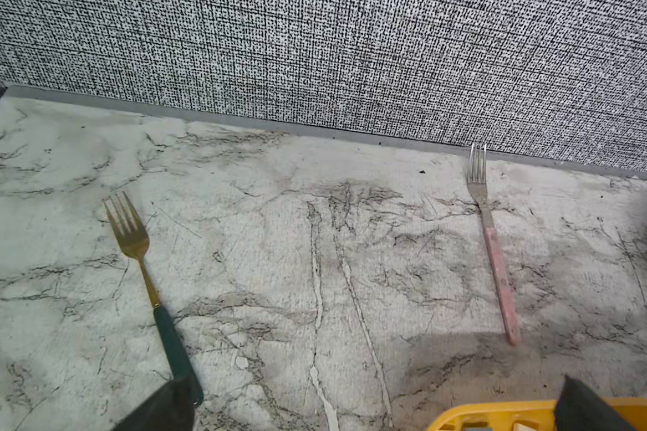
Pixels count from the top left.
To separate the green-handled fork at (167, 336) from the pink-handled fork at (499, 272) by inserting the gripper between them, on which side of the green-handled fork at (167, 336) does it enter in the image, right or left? right
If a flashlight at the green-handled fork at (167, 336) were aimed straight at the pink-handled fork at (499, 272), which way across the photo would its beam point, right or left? right
